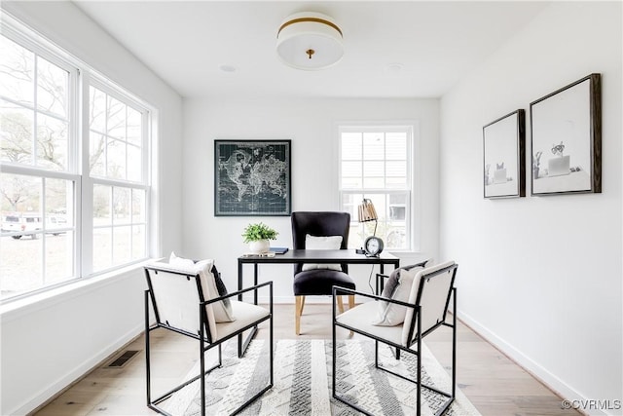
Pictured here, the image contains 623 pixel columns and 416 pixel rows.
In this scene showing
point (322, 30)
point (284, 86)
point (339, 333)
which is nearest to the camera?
point (322, 30)

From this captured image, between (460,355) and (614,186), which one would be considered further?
(460,355)

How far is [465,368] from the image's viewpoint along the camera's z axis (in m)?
2.26

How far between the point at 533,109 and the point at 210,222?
334 centimetres

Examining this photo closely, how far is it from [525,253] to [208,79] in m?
3.24

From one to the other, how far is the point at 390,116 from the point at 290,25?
209 cm

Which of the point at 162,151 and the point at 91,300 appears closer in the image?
the point at 91,300

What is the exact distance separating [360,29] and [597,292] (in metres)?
2.21

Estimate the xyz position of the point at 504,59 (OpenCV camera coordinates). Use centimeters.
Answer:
(157, -120, 253)

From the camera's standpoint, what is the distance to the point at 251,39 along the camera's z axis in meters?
2.41

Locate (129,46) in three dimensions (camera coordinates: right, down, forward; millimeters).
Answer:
(-1482, -1319, 2545)

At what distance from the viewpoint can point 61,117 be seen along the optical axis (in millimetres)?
2082

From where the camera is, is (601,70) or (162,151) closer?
(601,70)

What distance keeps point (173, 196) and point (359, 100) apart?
247 centimetres

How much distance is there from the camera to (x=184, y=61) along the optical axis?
9.21ft

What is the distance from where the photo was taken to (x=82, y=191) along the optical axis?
2203mm

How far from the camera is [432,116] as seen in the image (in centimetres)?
380

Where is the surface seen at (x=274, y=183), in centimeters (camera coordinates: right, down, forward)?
(-45, -29, 378)

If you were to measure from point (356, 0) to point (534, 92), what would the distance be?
140 cm

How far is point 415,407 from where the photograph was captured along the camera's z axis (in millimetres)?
1797

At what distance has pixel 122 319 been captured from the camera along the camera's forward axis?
2.57 m

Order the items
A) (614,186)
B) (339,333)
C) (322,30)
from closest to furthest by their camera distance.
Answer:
(614,186) → (322,30) → (339,333)

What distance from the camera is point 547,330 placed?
206cm
